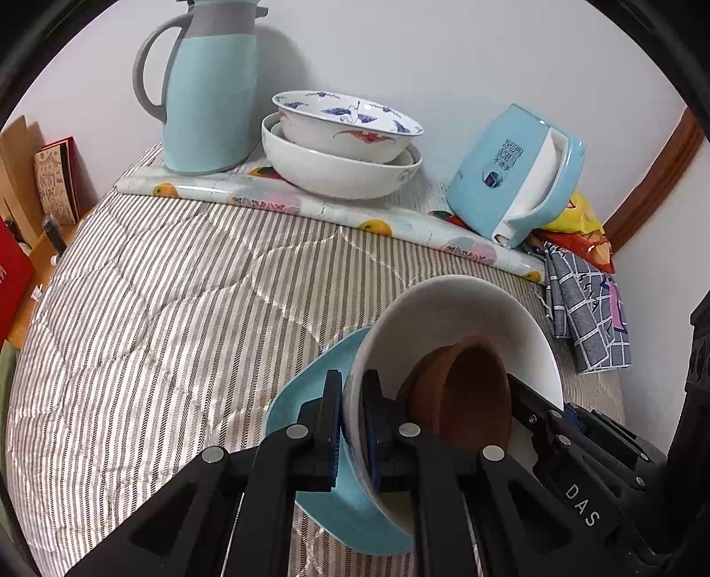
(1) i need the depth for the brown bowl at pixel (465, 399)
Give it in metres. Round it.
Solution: 0.13 m, roughly.
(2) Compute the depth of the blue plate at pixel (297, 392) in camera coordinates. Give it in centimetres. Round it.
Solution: It's roughly 16 cm from the lens.
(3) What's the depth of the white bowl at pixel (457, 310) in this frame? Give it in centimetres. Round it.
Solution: 14 cm or so.
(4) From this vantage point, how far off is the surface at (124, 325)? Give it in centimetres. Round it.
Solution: Somewhere near 17 cm.
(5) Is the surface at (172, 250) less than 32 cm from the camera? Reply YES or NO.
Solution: YES
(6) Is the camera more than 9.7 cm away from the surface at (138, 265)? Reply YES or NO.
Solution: YES
